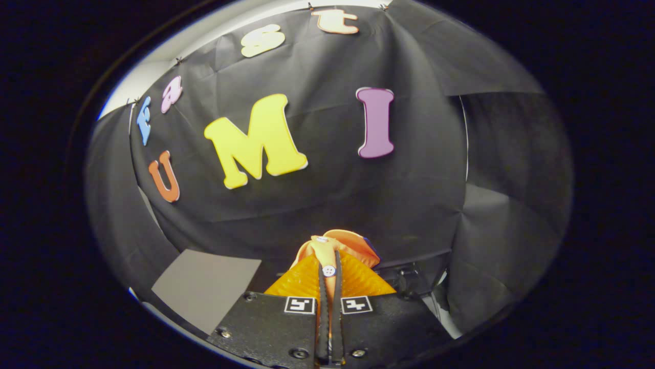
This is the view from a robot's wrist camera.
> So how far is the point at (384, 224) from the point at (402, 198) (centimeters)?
Close to 15.6 cm.
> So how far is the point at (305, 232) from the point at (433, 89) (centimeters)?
Close to 83.1 cm.
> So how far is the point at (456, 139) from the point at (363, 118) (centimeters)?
Close to 36.2 cm.
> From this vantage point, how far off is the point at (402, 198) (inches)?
About 24.2 in from the camera.
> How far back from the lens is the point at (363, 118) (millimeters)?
Depth: 480 mm.
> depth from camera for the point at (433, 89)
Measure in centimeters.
I'd estimate 39.4 cm.
